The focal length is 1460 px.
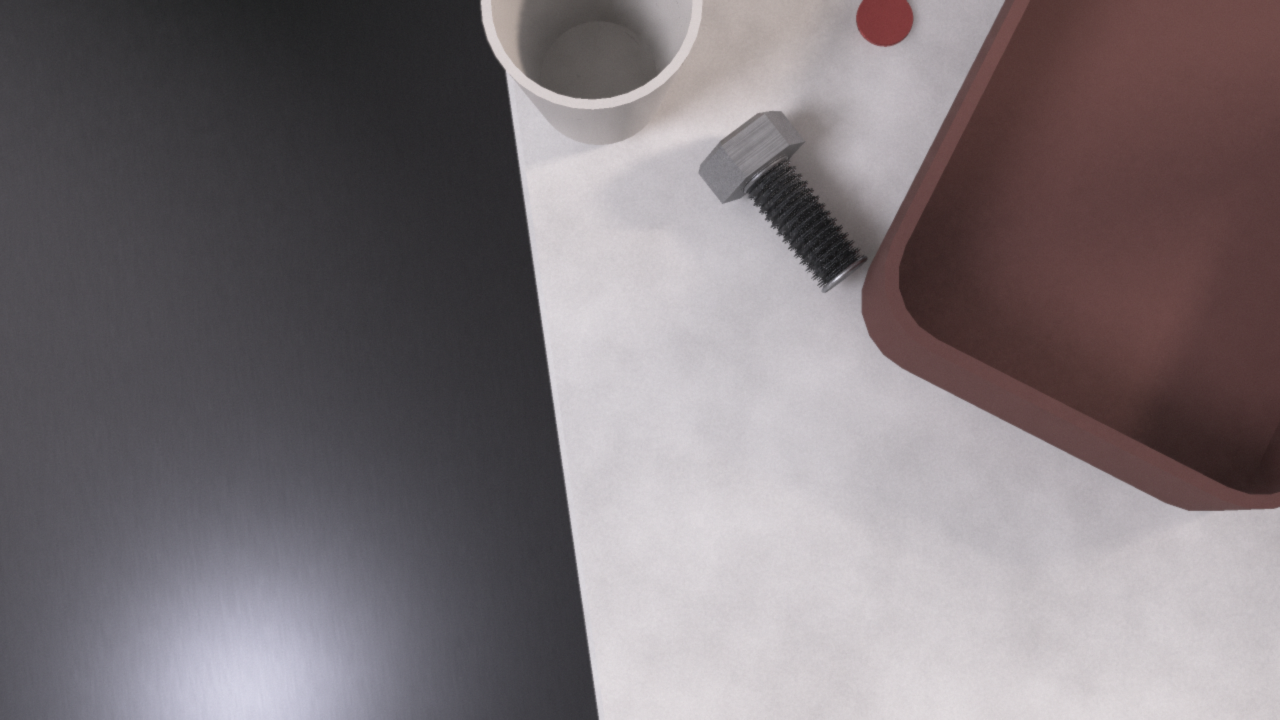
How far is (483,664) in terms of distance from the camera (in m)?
1.307

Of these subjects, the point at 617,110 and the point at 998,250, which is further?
the point at 998,250

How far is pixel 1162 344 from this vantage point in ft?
1.654

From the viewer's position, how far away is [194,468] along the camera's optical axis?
1.327 metres

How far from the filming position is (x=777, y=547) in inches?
19.72

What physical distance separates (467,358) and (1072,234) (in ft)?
2.908

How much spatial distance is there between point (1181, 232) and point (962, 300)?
8.0 cm

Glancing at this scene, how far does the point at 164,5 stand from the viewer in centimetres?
137.8

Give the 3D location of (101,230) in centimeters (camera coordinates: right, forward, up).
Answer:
(-49.8, 135.3, 12.0)

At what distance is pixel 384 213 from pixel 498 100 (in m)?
0.150

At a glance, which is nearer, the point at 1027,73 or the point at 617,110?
the point at 617,110

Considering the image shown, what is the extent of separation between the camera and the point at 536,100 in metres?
0.456

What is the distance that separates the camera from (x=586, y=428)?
506mm

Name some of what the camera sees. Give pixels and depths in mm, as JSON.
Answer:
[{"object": "bolt", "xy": [780, 194], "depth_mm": 493}]

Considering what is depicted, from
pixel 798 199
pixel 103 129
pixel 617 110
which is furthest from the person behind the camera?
pixel 103 129

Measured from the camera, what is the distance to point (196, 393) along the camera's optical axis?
1335 mm

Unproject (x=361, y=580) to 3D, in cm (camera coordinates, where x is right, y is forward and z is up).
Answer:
(-25.0, 131.5, -19.8)

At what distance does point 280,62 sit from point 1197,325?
3.444 ft
